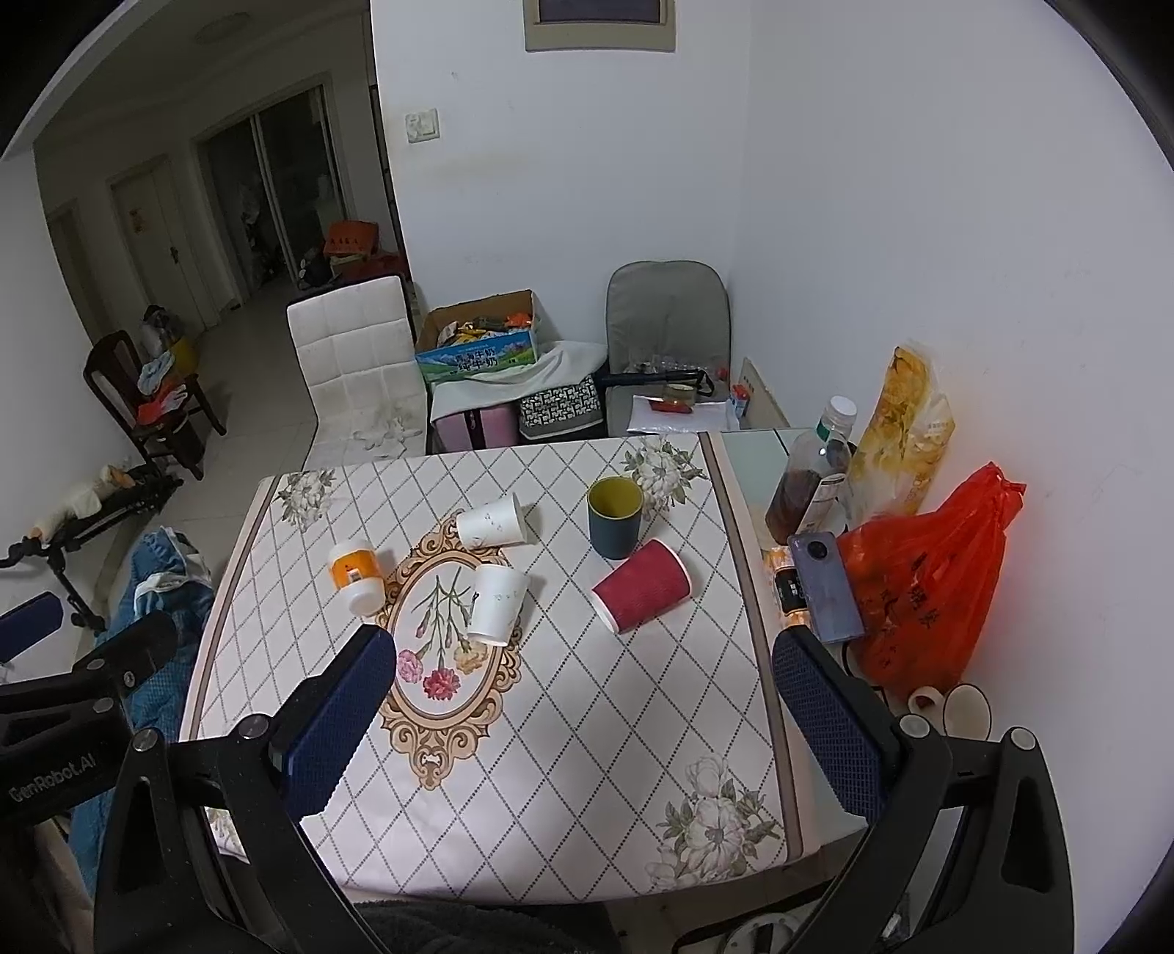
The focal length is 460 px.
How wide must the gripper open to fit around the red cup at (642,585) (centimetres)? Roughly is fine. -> 8 centimetres
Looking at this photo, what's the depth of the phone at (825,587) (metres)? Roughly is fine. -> 0.54 metres
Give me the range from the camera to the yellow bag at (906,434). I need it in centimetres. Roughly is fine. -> 53 centimetres
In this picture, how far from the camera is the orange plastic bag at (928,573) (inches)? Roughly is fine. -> 17 inches
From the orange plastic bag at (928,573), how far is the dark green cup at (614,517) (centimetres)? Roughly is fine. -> 42 centimetres
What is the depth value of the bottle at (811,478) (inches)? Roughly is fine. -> 22 inches
